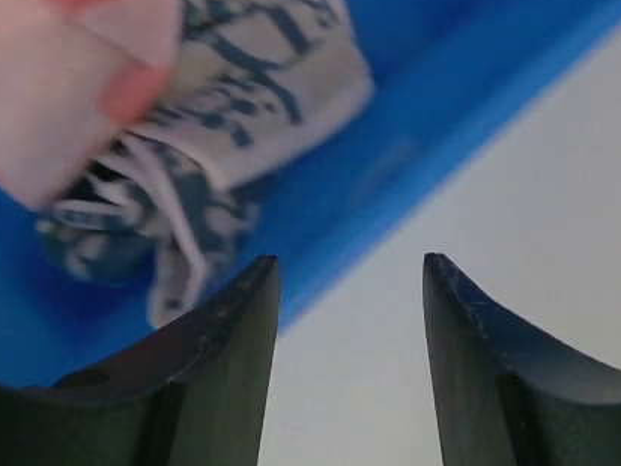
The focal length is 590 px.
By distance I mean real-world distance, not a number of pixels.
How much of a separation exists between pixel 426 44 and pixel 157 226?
0.201 m

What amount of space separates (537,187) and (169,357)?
0.354 meters

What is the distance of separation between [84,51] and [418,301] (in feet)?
0.788

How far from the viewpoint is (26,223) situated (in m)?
0.316

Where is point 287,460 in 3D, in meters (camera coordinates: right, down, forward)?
(-0.013, 0.136, 0.364)

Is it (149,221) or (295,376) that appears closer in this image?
(149,221)

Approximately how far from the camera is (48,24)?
0.299 meters

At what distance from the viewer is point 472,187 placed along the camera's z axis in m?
0.378

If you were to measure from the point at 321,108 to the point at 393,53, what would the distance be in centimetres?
7.5

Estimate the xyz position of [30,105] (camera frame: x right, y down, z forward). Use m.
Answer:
(-0.139, -0.064, 0.300)

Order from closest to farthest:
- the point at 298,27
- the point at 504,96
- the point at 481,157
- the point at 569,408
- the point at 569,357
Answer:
1. the point at 569,408
2. the point at 569,357
3. the point at 504,96
4. the point at 298,27
5. the point at 481,157

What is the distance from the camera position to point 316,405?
14.37 inches

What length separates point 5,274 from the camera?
31.4 centimetres

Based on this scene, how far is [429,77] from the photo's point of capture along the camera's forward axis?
0.325 m

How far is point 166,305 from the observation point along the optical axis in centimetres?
26.8

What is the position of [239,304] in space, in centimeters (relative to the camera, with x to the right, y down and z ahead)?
(-1.3, 1.3, 10.9)

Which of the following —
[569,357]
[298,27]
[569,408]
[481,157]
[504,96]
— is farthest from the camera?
[481,157]

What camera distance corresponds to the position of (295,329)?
0.358 meters

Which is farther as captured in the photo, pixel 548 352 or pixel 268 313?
pixel 268 313

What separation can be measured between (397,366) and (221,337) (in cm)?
29.7

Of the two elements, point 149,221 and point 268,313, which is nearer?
point 268,313

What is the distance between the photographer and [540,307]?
0.395m

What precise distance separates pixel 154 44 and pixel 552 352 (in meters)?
0.281
